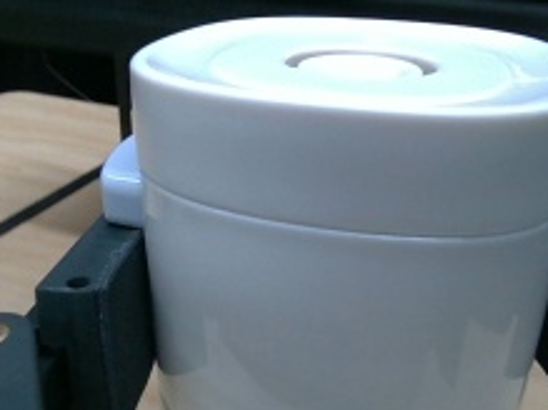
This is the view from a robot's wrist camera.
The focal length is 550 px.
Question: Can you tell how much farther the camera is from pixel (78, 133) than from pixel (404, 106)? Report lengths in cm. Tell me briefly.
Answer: Behind pixel (404, 106), at a greater camera distance, sits pixel (78, 133), by 37.3 cm.

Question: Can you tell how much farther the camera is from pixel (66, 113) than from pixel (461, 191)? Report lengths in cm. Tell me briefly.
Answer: Behind pixel (461, 191), at a greater camera distance, sits pixel (66, 113), by 41.2 cm.

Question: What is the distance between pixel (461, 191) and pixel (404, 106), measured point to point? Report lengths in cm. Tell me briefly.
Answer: A string stretched from pixel (461, 191) to pixel (404, 106) would measure 1.1 cm.

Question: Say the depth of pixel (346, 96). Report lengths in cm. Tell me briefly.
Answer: In this image, the depth of pixel (346, 96) is roughly 5.5 cm.

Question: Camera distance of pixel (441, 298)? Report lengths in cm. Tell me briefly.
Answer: Measured from the camera, pixel (441, 298) is 6.2 cm away.

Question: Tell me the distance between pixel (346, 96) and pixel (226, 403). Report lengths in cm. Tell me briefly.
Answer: Going straight from pixel (346, 96) to pixel (226, 403) covers 4.5 cm.

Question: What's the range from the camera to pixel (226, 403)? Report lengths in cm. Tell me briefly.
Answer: In this image, the depth of pixel (226, 403) is roughly 7.5 cm.

